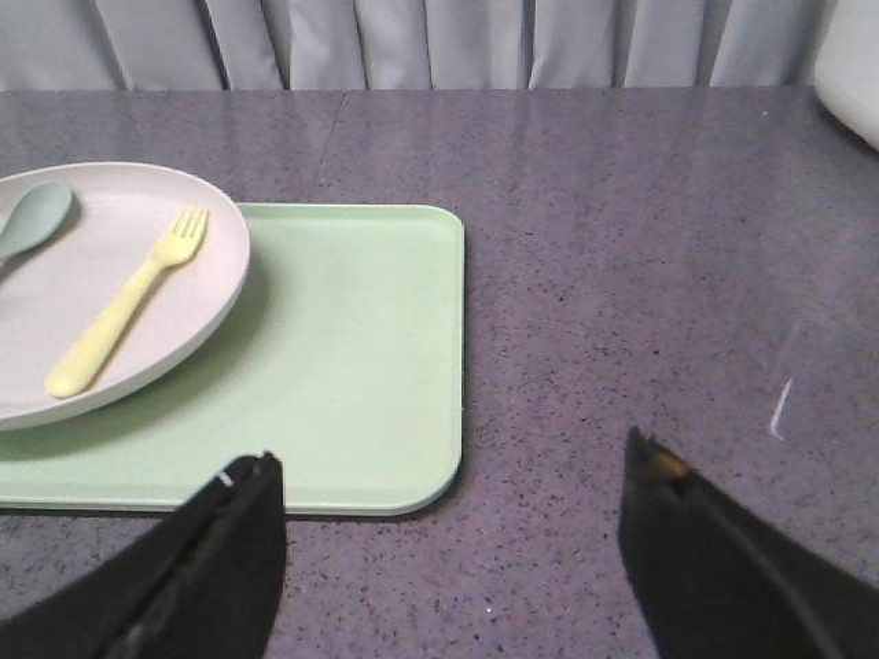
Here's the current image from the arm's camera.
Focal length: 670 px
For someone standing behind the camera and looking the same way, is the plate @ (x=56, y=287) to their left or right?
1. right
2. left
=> 2
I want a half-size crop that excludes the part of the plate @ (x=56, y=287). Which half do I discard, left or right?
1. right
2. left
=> 2
